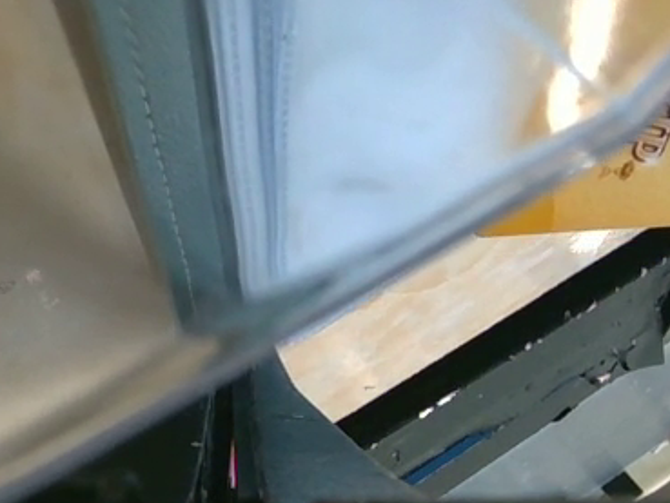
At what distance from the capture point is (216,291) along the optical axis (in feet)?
0.459

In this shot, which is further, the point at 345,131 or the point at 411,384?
the point at 411,384

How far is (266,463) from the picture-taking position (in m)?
0.080

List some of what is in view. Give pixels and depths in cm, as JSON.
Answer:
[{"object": "orange card", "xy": [647, 187], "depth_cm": 15.4}, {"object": "holder", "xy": [146, 75], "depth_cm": 9.4}]

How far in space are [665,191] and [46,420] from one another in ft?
0.405

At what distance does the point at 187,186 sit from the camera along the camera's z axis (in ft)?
0.370

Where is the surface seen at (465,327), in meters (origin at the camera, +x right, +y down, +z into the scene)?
(0.038, 0.023, 0.244)

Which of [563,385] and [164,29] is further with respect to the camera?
[563,385]

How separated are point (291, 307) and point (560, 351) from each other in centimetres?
19.1

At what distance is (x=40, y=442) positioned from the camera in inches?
5.68

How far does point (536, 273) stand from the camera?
24.3 centimetres

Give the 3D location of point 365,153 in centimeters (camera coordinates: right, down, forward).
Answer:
(0.4, -1.5, 12.4)

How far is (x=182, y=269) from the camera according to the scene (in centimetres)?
13.0

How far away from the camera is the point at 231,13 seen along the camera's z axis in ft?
0.301

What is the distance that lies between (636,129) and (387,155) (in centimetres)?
4.5

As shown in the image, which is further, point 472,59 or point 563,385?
point 563,385

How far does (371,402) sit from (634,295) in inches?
4.97

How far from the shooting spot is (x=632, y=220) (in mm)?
159
